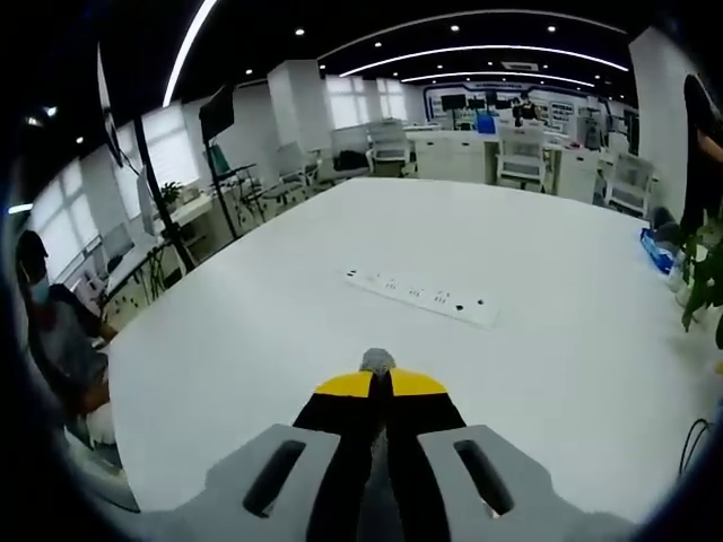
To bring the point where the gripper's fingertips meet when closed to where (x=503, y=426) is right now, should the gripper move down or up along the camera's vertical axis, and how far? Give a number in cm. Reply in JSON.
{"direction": "down", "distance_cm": 11.1}

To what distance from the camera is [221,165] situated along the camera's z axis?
1439 mm

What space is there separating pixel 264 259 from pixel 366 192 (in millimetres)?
465

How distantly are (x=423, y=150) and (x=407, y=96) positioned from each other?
16.308 feet

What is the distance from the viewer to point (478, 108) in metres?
4.137

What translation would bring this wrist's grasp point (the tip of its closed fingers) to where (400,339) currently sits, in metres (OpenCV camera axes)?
(0.026, 0.043, 0.177)

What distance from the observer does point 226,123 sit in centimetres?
126.9

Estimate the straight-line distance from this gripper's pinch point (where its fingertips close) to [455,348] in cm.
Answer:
18.2

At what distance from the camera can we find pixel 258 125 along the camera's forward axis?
12.576ft

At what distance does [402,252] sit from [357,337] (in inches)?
8.65

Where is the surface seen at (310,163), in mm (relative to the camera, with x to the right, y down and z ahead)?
(-989, -1617, 3466)

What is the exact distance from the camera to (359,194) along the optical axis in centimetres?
85.6

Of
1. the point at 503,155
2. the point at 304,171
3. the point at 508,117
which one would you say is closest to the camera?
the point at 503,155

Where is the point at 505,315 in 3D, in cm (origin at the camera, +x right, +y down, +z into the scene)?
(19.0, 7.2, 29.7)

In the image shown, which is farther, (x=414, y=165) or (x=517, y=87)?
(x=517, y=87)

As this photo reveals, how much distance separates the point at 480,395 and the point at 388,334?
14.8 centimetres

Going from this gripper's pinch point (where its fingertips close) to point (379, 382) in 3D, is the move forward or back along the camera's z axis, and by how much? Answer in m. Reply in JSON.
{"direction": "back", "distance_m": 0.020}

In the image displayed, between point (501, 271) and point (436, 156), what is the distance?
2451 mm

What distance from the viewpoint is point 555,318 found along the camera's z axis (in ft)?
0.872

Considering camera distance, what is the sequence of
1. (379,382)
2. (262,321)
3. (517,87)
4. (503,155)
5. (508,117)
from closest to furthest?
(379,382), (262,321), (503,155), (508,117), (517,87)

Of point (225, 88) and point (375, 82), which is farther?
point (375, 82)

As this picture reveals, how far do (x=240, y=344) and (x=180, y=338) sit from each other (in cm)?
17.9

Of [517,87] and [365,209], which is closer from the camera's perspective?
[365,209]

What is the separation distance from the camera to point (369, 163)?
8.162 feet

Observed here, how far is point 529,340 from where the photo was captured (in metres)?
0.253

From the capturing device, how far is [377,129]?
8.613 ft

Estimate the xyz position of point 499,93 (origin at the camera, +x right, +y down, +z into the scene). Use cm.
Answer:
(325.5, -439.0, 425.8)
